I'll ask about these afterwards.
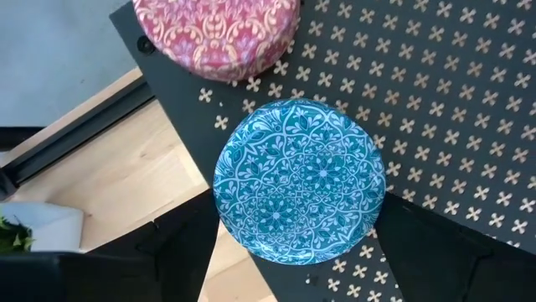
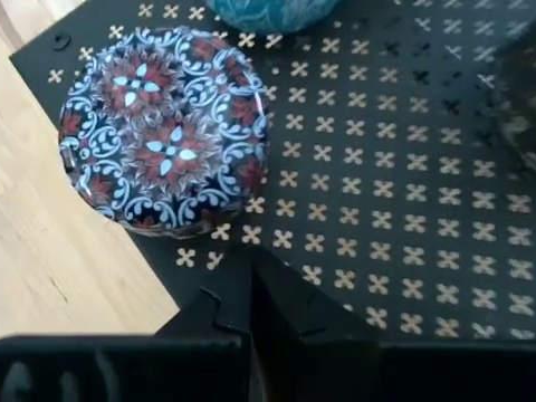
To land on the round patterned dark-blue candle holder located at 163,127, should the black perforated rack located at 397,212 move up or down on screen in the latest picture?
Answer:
up
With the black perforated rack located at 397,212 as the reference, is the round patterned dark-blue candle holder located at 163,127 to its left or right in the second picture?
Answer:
left
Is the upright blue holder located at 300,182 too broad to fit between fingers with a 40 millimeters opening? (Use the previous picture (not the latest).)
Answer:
yes
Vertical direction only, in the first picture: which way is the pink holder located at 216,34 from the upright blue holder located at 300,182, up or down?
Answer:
up
